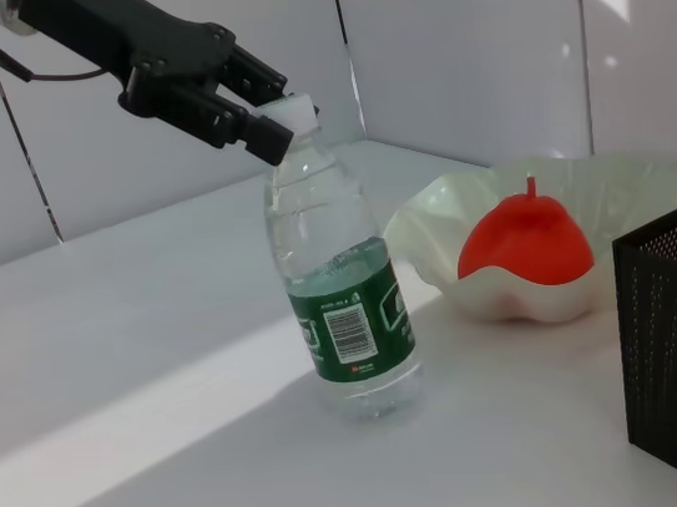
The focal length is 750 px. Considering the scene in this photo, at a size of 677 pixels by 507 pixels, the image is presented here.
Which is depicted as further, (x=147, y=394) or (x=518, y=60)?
(x=518, y=60)

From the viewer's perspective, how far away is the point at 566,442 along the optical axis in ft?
1.247

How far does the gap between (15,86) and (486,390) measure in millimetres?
614

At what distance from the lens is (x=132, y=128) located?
87.3cm

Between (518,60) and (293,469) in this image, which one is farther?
(518,60)

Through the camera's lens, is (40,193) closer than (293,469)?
No

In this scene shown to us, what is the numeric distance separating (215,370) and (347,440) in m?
0.140

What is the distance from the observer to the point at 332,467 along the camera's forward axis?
1.314 ft

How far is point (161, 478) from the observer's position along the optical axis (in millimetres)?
425

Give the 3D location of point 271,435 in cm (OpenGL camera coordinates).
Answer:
(-3.9, -10.6, -43.9)

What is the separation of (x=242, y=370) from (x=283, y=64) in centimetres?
52.2

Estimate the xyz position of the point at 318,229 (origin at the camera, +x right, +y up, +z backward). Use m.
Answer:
(-0.010, 0.012, -0.386)

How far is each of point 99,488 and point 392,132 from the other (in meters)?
0.628

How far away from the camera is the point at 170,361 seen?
1.811 ft

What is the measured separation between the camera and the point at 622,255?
0.326 meters

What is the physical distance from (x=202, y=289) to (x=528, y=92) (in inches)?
13.75

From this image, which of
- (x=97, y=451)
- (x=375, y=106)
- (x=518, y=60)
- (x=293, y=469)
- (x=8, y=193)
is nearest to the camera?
(x=293, y=469)

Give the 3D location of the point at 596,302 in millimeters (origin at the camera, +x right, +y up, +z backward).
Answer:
(160, -30, -467)

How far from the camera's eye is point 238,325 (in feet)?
1.904

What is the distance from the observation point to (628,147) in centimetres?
62.2

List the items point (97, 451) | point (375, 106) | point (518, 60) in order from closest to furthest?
point (97, 451)
point (518, 60)
point (375, 106)

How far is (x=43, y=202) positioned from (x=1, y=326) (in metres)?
0.214

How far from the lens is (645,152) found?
609mm
